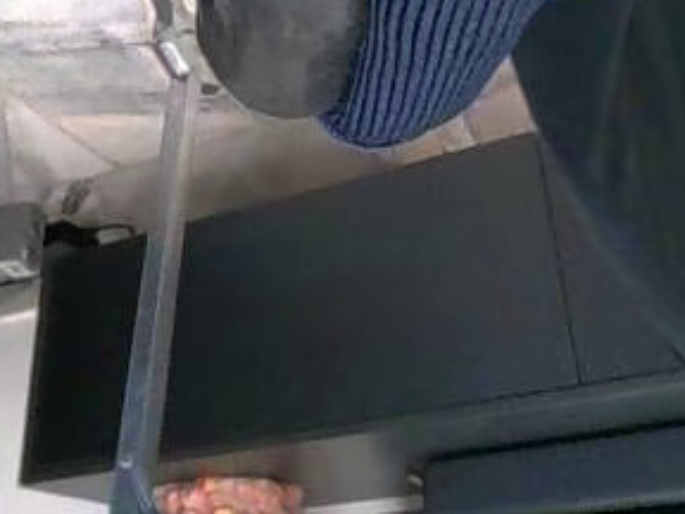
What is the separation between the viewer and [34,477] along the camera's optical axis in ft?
4.16

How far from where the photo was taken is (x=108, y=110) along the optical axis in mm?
1410

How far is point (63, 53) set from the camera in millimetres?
1284

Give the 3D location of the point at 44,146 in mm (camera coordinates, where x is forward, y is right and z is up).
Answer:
(1490, -472, 176)

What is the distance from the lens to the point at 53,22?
1.23 meters

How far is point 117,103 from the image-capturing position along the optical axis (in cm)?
139.8

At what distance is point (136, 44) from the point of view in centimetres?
127.1

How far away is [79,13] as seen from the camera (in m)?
1.21

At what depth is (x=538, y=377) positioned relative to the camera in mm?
1028

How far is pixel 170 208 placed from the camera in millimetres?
807
